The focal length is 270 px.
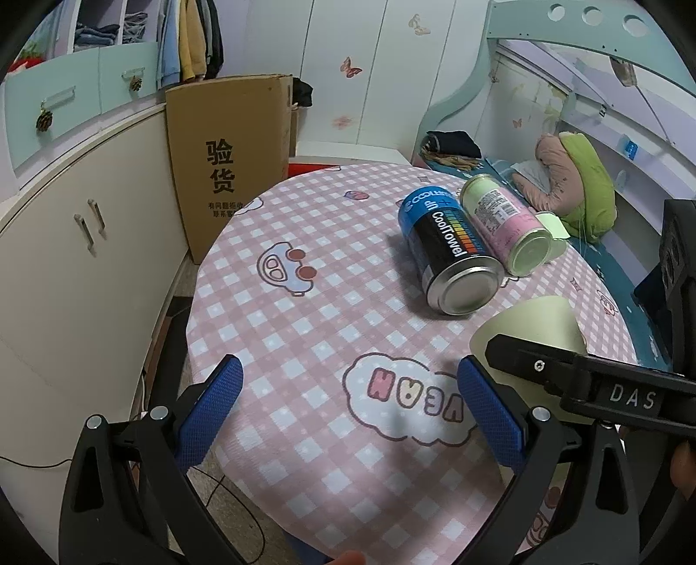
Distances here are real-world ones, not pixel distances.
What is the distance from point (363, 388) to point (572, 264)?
40.0 cm

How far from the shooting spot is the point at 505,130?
146.8cm

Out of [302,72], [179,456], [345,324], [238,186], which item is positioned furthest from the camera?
[302,72]

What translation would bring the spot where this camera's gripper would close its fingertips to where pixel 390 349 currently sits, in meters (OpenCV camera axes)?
(0.031, 0.013, 0.056)

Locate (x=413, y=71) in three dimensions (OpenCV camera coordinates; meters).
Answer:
(0.388, -1.267, 1.199)

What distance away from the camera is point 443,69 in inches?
46.43

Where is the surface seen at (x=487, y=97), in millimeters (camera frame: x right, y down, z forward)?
(932, -1241, 1296)

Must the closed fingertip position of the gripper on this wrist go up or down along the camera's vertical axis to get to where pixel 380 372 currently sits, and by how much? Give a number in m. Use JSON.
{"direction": "down", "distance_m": 0.025}

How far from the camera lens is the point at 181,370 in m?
0.831

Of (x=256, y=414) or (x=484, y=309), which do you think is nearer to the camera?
(x=256, y=414)

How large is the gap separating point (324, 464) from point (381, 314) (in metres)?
0.120

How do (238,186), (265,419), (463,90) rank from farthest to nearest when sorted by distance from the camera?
(463,90)
(238,186)
(265,419)

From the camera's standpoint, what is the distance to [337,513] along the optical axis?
103 millimetres

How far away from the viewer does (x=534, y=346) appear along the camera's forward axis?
10.4cm

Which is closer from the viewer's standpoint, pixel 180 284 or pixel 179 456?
pixel 179 456

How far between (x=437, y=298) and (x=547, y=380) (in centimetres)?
11.0

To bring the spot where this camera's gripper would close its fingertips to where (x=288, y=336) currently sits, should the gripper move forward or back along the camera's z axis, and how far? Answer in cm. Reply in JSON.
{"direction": "forward", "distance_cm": 5.1}

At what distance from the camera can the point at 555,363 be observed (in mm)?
85

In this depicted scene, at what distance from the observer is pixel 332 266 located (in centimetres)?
23.9

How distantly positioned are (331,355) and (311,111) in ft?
5.277

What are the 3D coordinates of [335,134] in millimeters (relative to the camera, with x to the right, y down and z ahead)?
(-80, -923, 1483)

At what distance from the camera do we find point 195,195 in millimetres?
932

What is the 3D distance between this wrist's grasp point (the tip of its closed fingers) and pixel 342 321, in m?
0.068

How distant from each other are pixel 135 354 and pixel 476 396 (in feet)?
3.229

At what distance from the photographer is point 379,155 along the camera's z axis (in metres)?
1.419

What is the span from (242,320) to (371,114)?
1638mm

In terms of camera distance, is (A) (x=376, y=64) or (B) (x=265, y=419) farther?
(A) (x=376, y=64)
